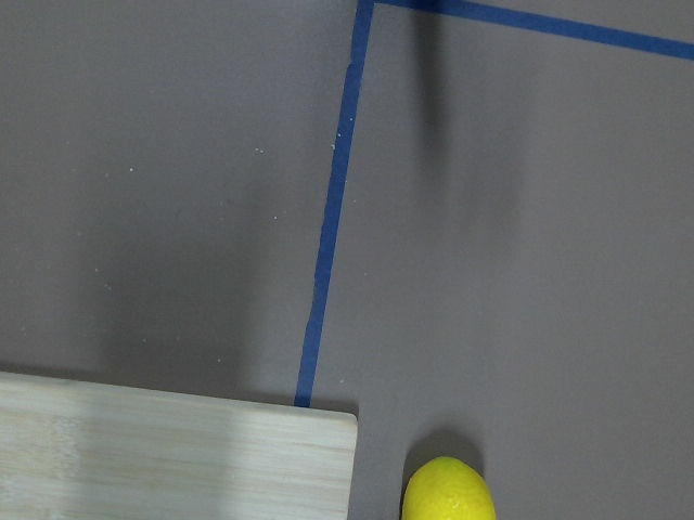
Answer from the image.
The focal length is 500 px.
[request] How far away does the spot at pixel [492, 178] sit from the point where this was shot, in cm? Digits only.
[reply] 31.5
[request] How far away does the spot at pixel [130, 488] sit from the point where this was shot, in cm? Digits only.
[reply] 29.9
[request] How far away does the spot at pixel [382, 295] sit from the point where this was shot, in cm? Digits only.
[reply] 31.5
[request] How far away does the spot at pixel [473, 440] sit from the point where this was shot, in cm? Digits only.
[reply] 32.1
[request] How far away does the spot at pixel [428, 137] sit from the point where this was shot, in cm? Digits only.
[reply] 31.3
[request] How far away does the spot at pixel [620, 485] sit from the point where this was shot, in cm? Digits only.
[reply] 32.6
